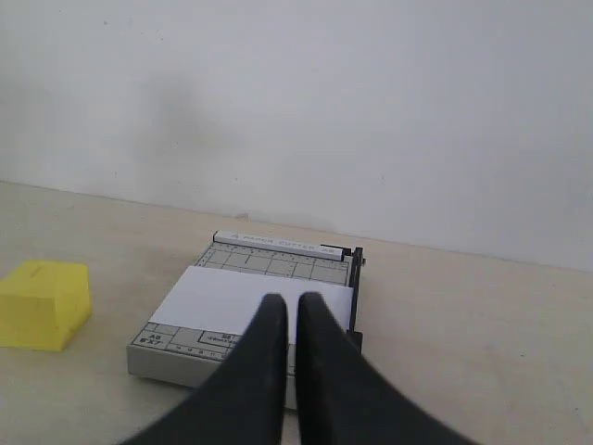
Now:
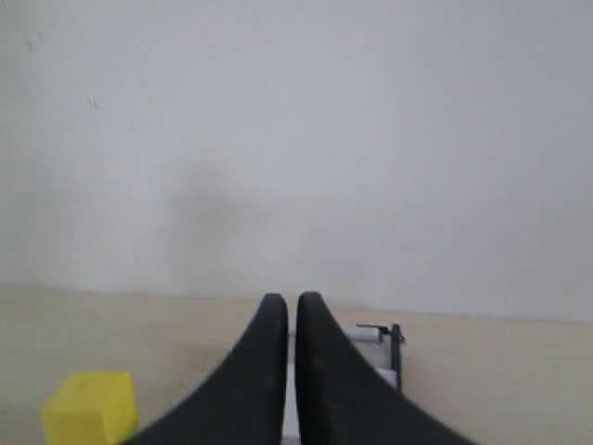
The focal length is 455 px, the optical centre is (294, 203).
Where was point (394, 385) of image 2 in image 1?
[350, 300]
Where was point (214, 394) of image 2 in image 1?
on the gripper
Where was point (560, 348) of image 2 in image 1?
[510, 283]
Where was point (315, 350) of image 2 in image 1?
on the gripper
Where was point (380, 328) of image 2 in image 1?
[343, 249]
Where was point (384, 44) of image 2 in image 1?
out of view
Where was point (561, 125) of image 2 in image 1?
[554, 64]
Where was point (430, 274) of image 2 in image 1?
[398, 204]
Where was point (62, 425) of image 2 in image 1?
[12, 308]
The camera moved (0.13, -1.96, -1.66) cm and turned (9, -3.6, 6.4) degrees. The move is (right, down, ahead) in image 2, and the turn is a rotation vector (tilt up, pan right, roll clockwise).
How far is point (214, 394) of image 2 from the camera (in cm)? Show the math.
Same point in image 1: it moves with the camera, so can't triangulate
Estimated depth ≈ 7.2 cm
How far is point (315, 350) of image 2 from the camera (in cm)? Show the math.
Same point in image 1: it moves with the camera, so can't triangulate
Estimated depth ≈ 8.8 cm
